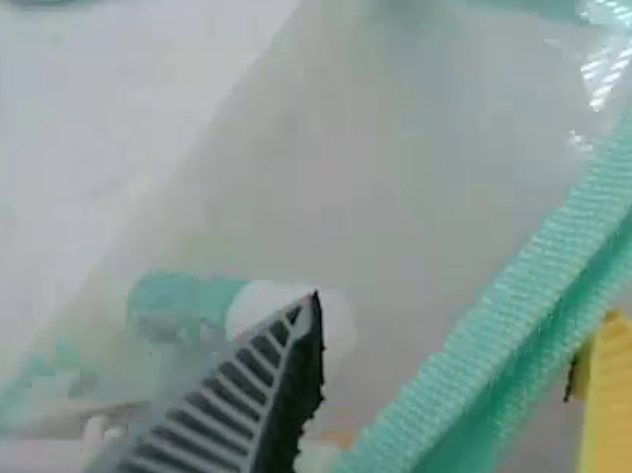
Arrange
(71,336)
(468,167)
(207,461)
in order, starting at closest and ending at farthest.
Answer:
(207,461)
(468,167)
(71,336)

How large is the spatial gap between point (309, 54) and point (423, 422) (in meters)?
0.135

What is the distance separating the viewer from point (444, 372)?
9.5 centimetres

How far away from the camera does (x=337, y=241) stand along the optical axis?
175 mm

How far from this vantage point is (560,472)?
0.634 ft

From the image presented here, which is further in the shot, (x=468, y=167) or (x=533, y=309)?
(x=468, y=167)

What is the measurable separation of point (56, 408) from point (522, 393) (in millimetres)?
130

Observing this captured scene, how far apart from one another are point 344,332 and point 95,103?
0.116m

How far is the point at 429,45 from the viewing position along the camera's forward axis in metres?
0.167

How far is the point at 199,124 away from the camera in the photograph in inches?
8.63

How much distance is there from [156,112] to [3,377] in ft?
0.313

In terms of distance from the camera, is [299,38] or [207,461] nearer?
[207,461]

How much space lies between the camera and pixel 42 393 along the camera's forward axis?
19.1cm

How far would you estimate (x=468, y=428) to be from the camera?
9.8 centimetres

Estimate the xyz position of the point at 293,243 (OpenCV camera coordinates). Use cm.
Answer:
(-0.6, 0.2, 17.6)

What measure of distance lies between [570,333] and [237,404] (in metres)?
0.048

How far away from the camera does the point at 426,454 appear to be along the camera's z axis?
0.318 feet

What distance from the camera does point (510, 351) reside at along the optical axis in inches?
3.60

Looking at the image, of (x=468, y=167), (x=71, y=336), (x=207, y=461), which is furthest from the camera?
(x=71, y=336)

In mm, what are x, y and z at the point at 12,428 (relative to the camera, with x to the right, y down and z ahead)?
(-81, 52, 194)

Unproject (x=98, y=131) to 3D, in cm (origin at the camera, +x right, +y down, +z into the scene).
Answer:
(-7.0, -3.4, 22.5)

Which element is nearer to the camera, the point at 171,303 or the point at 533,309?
the point at 533,309

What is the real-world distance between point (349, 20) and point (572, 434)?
0.441 feet
